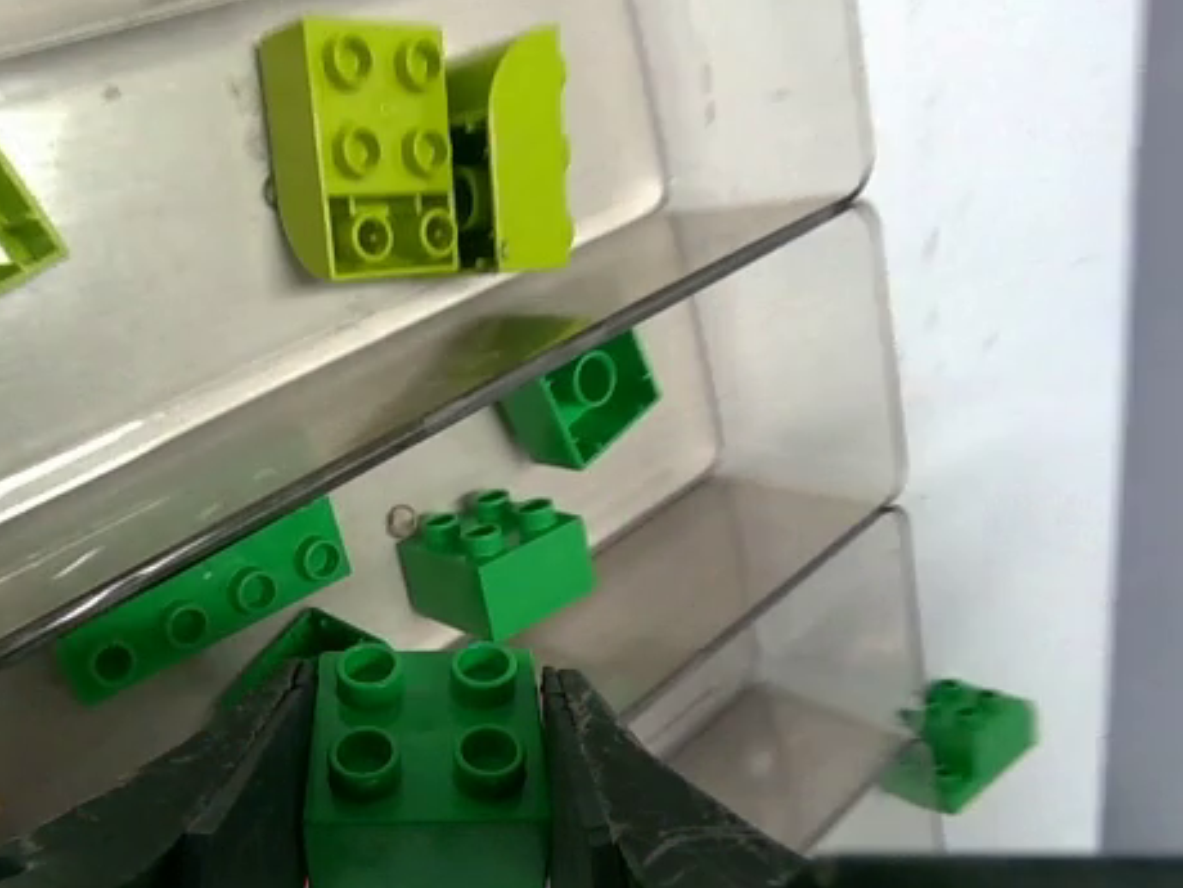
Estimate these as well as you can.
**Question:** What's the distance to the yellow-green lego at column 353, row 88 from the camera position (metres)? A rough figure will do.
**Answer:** Approximately 0.19 metres.

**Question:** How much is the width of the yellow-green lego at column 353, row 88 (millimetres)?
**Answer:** Approximately 35 millimetres.

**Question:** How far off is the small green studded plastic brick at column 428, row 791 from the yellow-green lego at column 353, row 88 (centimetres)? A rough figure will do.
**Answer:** Approximately 13 centimetres.

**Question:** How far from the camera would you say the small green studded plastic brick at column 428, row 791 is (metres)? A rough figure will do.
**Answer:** Approximately 0.13 metres.

